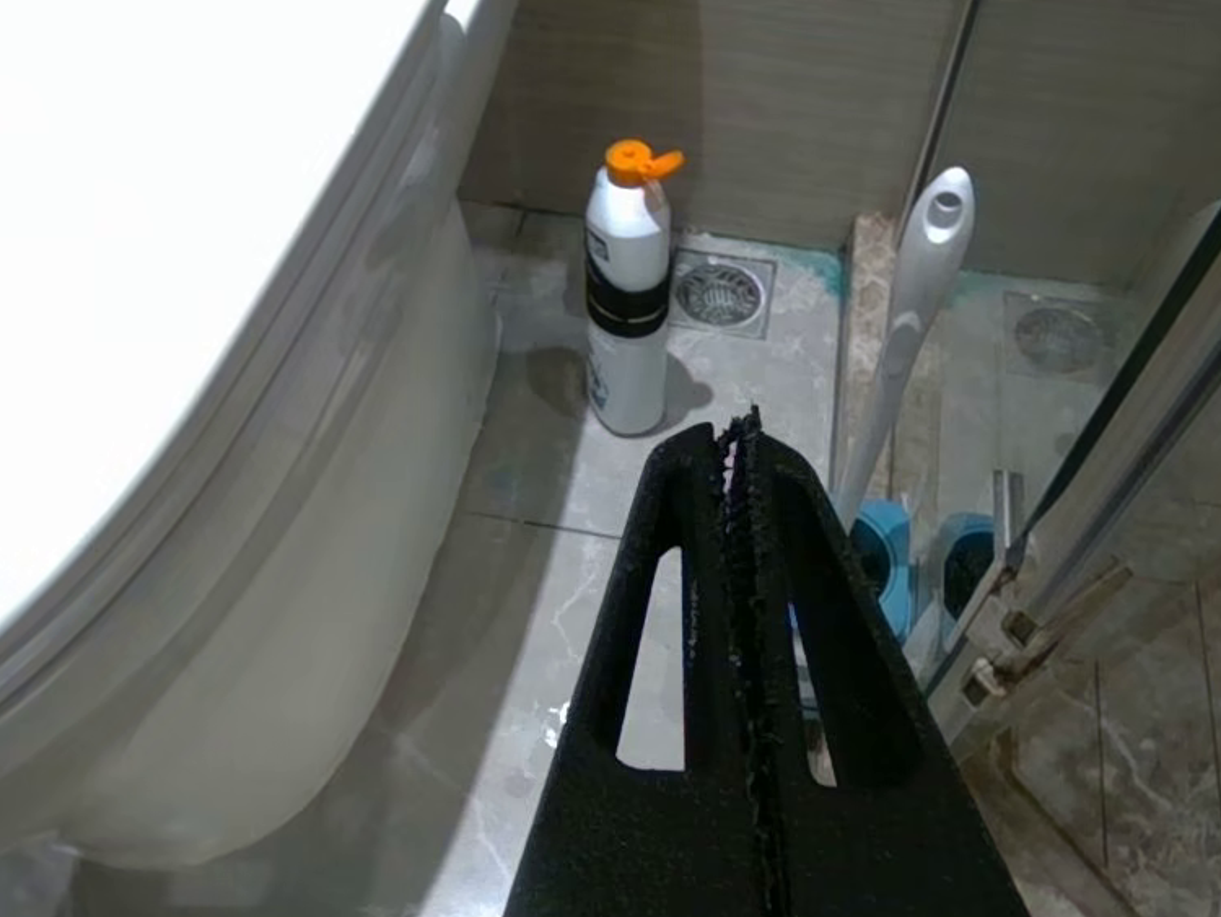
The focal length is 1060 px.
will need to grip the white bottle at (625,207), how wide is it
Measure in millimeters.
54 millimeters.
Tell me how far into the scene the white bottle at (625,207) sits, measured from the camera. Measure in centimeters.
64.4 centimeters.
